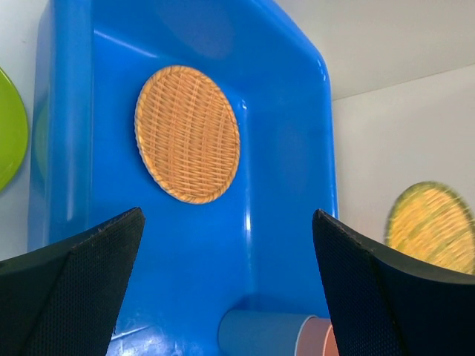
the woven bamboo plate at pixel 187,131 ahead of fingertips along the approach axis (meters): 0.210
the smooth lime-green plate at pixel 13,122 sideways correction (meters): 0.178 to the left
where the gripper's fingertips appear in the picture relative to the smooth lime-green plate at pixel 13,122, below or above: below
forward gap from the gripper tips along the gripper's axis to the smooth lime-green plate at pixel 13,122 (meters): 0.103
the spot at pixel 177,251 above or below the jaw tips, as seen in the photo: below
